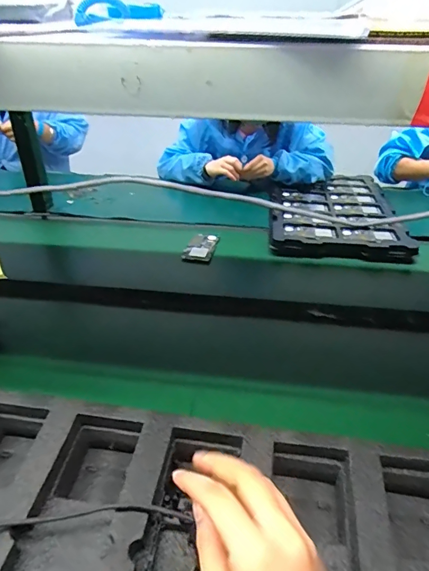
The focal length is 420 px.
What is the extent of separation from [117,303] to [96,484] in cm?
41.6

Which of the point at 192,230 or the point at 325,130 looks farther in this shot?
the point at 325,130

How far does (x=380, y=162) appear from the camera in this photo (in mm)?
1344

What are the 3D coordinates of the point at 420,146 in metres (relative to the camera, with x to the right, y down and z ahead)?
(0.629, -0.424, 1.288)

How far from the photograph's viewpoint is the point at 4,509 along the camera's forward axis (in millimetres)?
417

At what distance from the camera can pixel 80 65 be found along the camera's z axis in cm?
30.9

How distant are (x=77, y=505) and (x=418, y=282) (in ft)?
2.80

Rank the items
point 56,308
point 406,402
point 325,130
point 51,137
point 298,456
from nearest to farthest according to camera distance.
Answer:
point 298,456 < point 406,402 < point 56,308 < point 325,130 < point 51,137

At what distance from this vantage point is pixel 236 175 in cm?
121.1

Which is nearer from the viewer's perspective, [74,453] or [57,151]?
[74,453]

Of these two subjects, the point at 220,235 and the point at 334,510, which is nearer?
the point at 334,510

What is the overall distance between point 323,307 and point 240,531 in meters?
0.60

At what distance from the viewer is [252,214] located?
143.5 centimetres

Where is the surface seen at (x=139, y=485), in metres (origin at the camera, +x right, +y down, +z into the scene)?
(-0.077, 0.204, 0.431)

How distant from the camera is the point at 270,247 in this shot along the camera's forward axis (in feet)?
3.17

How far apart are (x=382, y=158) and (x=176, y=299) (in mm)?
889

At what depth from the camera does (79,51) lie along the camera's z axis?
0.30 m

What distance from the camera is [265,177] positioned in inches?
50.10

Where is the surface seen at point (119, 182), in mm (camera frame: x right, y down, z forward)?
(-293, -318, 1302)

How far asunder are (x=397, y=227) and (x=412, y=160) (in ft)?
1.31

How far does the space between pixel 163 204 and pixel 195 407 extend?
35.58 inches

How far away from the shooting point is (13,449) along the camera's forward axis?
537mm

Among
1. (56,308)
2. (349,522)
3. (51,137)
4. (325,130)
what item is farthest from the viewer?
(51,137)
